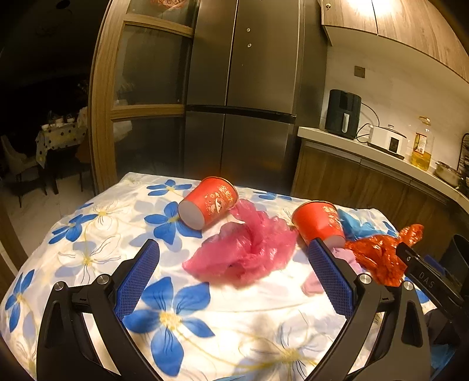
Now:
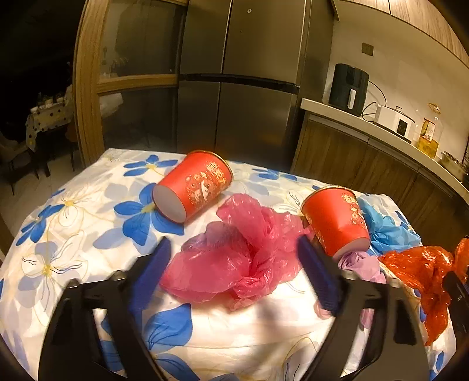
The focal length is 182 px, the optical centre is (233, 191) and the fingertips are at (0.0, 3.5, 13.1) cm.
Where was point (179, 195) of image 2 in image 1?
[200, 207]
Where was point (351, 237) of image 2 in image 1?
[327, 235]
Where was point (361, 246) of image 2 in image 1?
[337, 243]
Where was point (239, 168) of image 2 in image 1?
[242, 191]
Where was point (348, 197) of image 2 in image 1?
[327, 208]
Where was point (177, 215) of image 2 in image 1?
[198, 223]
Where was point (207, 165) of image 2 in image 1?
[219, 187]
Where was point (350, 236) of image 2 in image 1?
[326, 234]
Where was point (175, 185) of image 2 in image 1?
[197, 201]
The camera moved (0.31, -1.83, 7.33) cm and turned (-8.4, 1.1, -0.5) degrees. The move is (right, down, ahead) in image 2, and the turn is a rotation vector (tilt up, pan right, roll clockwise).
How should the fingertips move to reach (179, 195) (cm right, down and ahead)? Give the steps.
In image 1: (200, 207)
Lens distortion: too large to triangulate
Depth ≈ 17.6 cm
Right of the camera = (x - centre x) · depth / focal length = (179 - 233) · 17.6 / 182 = -5.2 cm
Down from the camera = (y - centre y) · depth / focal length = (195 - 191) · 17.6 / 182 = 0.4 cm
From the fingertips = (right, down, depth) - fingertips = (-5.2, 0.4, 17.6) - (0.0, 3.5, 13.1) = (-5.2, -3.1, 4.5) cm
Would closing now pinch that exact spot? no
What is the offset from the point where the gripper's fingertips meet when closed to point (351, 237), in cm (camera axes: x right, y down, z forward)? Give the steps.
In image 1: (327, 235)
Lens distortion: too large to triangulate
Depth ≈ 15.1 cm
Right of the camera ≈ 12.0 cm
Down from the camera ≈ 4.6 cm
From the fingertips = (right, down, depth) - fingertips = (12.0, 4.6, 15.1) - (0.0, 3.5, 13.1) = (12.0, 1.1, 2.0) cm
Would closing now pinch that exact spot? no
